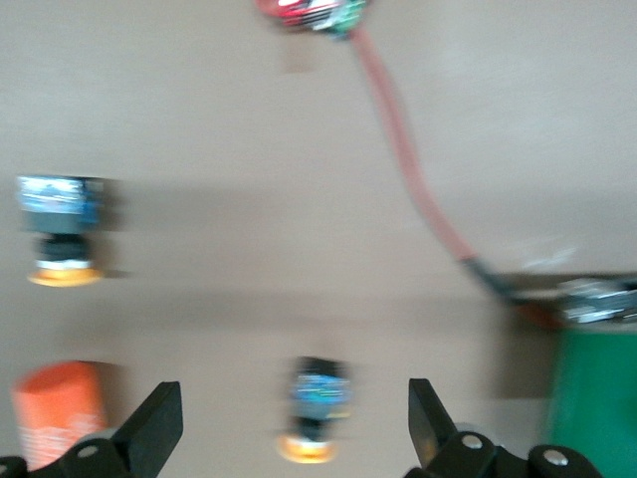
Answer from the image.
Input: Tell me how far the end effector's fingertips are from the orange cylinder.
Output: 23.2 centimetres
